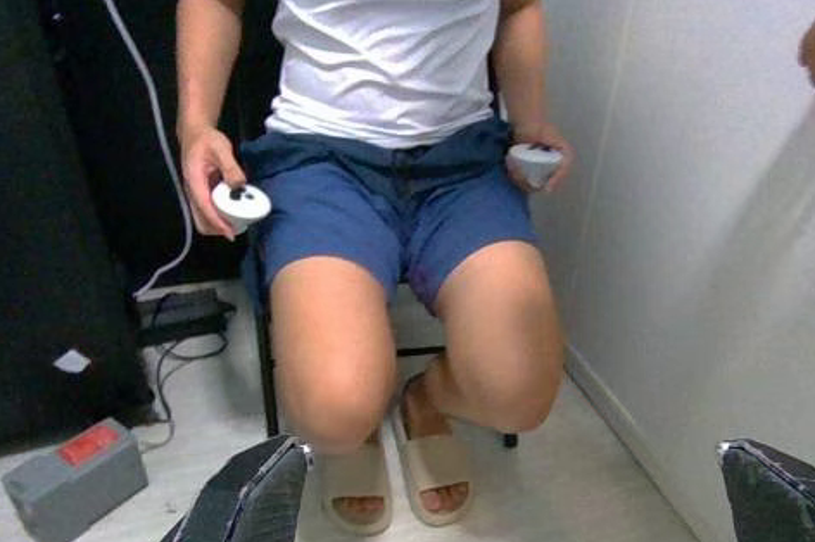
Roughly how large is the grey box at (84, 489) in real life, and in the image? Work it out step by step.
Real span ≈ 13.4 cm
Edge pixels: (56, 445), (102, 518)
Span in the image = √((102 − 56)² + (518 − 445)²) = 86 px
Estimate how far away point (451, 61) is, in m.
0.898
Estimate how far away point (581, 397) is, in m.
1.370
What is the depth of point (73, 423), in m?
1.125
